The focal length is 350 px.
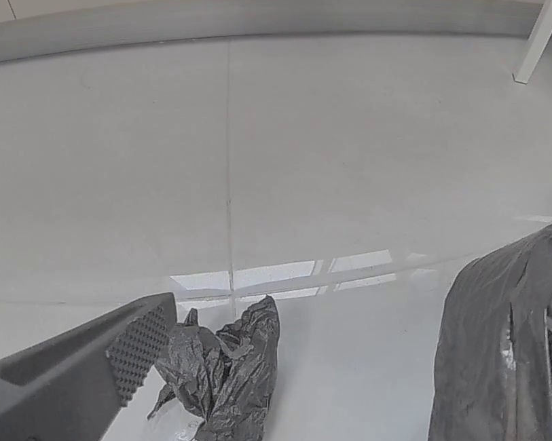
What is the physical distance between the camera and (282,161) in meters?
0.43

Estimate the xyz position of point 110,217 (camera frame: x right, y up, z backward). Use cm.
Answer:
(-19.0, -0.2, -39.7)

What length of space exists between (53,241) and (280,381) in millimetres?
285

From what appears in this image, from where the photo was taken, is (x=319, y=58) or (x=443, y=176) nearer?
(x=443, y=176)

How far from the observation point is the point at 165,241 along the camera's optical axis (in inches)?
14.99

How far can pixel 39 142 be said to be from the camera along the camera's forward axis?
1.503 ft

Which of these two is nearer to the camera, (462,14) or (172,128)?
(172,128)

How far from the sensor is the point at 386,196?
400 mm

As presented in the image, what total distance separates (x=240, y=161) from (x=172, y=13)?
0.32m

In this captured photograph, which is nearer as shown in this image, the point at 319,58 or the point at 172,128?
the point at 172,128

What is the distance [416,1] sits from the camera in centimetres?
51.5

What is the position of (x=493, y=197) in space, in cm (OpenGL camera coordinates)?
(27.0, 1.8, -39.0)

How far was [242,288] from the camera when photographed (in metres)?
0.35

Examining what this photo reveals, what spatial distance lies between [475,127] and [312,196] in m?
0.28

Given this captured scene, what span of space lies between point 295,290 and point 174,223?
151mm

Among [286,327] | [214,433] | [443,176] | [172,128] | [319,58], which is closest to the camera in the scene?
[214,433]

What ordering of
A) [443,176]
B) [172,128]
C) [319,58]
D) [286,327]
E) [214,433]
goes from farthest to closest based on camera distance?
1. [319,58]
2. [172,128]
3. [443,176]
4. [286,327]
5. [214,433]

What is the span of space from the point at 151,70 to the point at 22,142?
0.759ft

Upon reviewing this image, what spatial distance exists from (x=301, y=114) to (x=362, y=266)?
23.3cm

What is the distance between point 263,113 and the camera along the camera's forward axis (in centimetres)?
47.7

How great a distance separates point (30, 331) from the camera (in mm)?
328

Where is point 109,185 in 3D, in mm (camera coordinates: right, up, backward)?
(-205, 36, -419)

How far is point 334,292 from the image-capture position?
1.134ft
